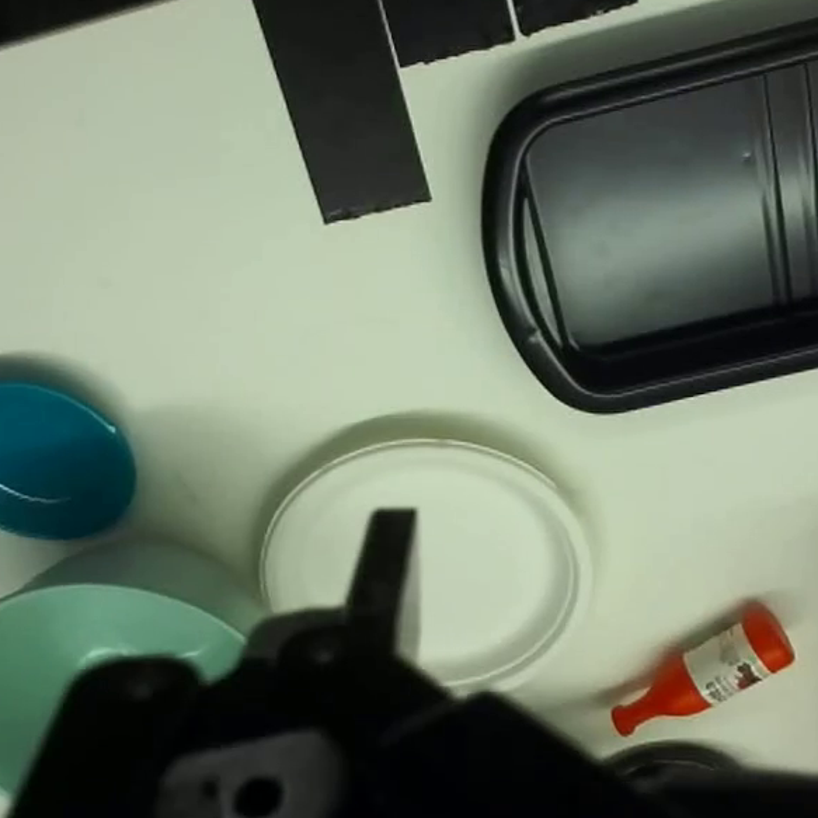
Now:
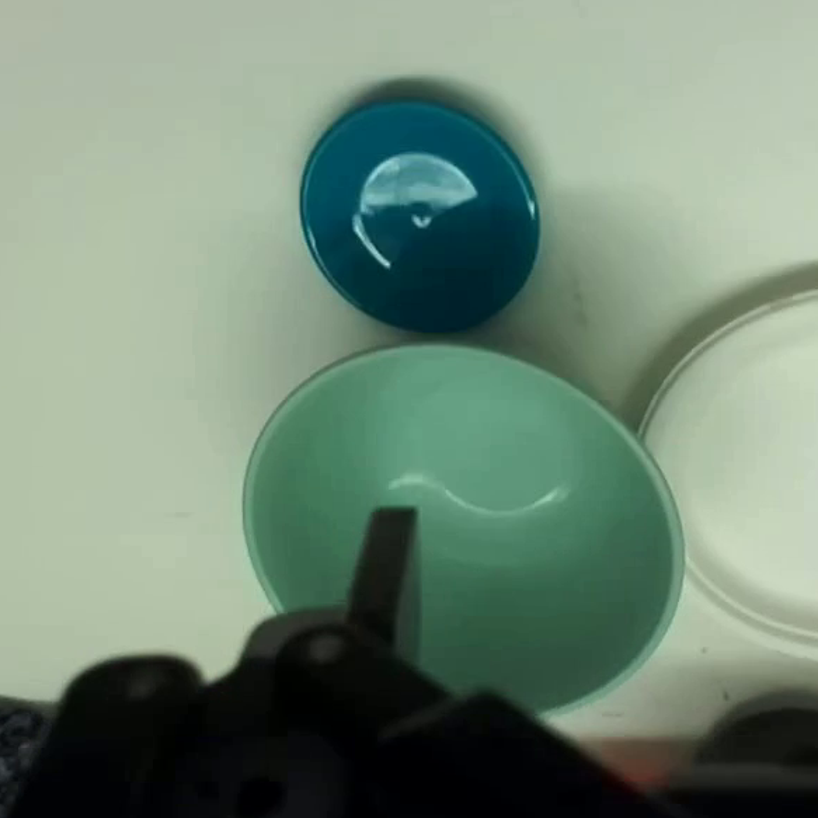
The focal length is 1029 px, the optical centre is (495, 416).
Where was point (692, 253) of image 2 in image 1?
[256, 438]
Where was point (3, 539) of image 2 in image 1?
out of view
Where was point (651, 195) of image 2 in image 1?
[210, 405]
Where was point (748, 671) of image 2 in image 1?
hidden
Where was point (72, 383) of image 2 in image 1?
out of view
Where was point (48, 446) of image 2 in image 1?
out of view
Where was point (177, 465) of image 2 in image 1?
out of view
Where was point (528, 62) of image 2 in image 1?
[79, 331]
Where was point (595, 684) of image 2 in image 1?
hidden
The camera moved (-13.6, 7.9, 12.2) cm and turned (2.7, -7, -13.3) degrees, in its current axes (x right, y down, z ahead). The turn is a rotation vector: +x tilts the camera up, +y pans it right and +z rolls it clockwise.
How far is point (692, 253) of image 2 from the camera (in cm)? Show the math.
Match in image 1: (256, 438)
Lens distortion: small
Corrected for the turn = (256, 438) rotated by (-2.7, 7, 13.3) degrees = (380, 445)
Disparity in x = 380 − 692 = -312 px
Pixels from centre = 380 − 495 = -115 px
Depth = (focal length × move right − pixels from centre × move ahead) / disparity = (1029 × (-13.6) − (-115) × 12.2) / (-312) = (-13994.4 − (-1403)) / (-312) = -12591.4 / (-312) = 40.4 cm
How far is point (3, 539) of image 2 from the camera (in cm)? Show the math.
Match in image 1: out of view, so can't triangulate
Depth by eye ≈ 54.6 cm
